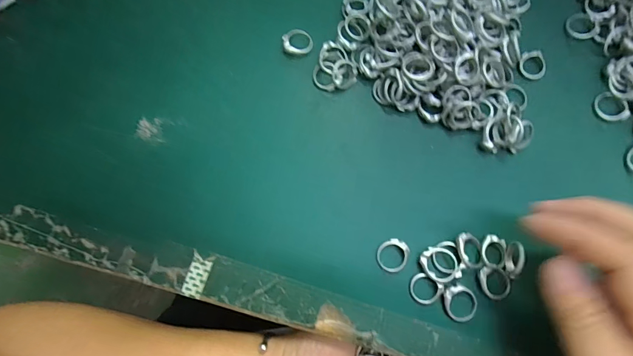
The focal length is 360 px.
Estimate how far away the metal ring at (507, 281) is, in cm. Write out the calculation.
Opposite edges: (494, 268), (494, 300)
Physical size ~ 2.0 cm
Size in pixels = 300 - 268 = 32 px
Depth = focal length * physical size / size in pixels = 360 * 2.0 / 32 = 22.5 cm
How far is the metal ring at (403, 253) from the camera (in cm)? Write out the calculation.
Opposite edges: (392, 238), (392, 273)
Physical size ~ 2.3 cm
Size in pixels = 273 - 238 = 35 px
Depth = focal length * physical size / size in pixels = 360 * 2.3 / 35 = 23.7 cm
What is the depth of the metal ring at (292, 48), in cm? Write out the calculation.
Opposite edges: (281, 42), (313, 42)
Physical size ~ 2.3 cm
Size in pixels = 313 - 281 = 32 px
Depth = focal length * physical size / size in pixels = 360 * 2.3 / 32 = 25.9 cm
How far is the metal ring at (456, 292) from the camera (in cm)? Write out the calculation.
Opposite edges: (458, 283), (458, 322)
Physical size ~ 2.5 cm
Size in pixels = 322 - 283 = 39 px
Depth = focal length * physical size / size in pixels = 360 * 2.5 / 39 = 23.1 cm
